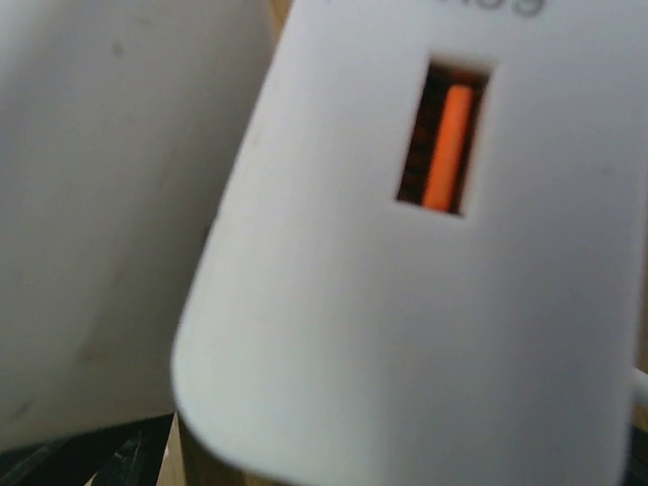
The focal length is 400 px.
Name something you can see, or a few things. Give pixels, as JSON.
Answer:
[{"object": "plug", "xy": [425, 305]}]

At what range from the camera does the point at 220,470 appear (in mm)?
98
